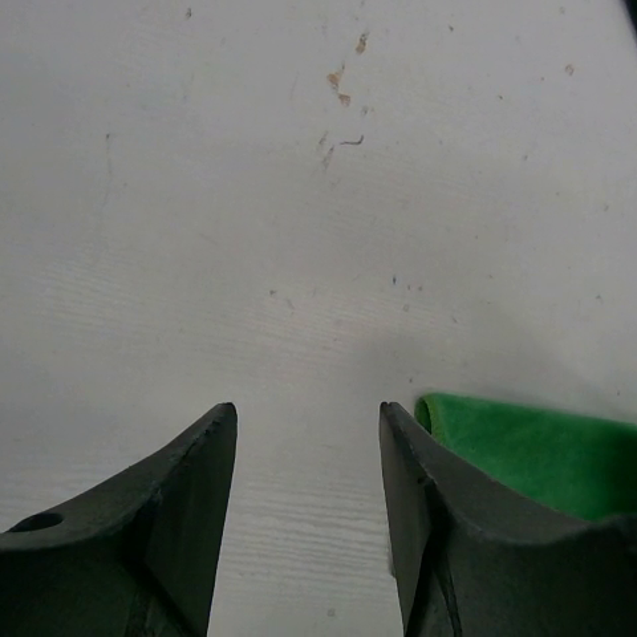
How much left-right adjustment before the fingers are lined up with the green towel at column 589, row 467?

173 mm right

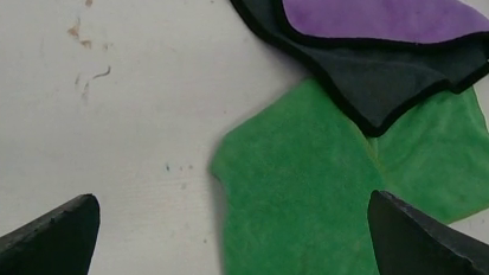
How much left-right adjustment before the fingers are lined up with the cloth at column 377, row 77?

116 mm right

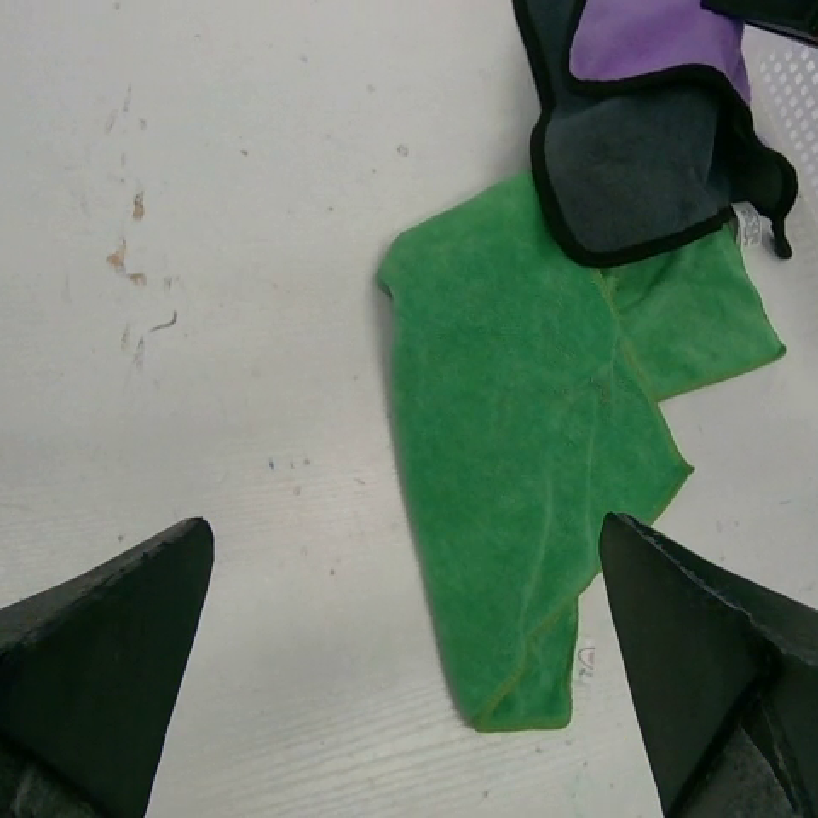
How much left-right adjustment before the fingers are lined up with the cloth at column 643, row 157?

141 mm right

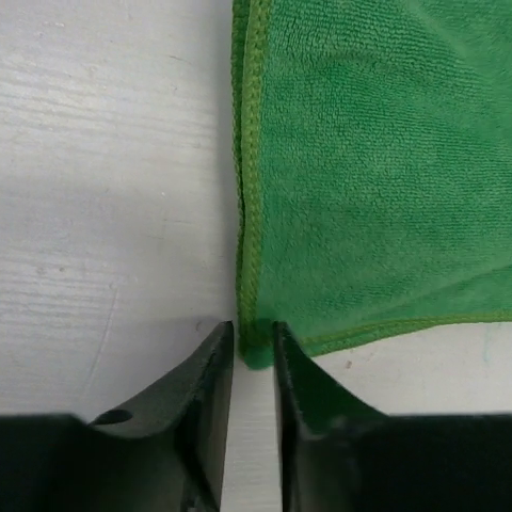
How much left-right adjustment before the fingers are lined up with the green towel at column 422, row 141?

64 mm right

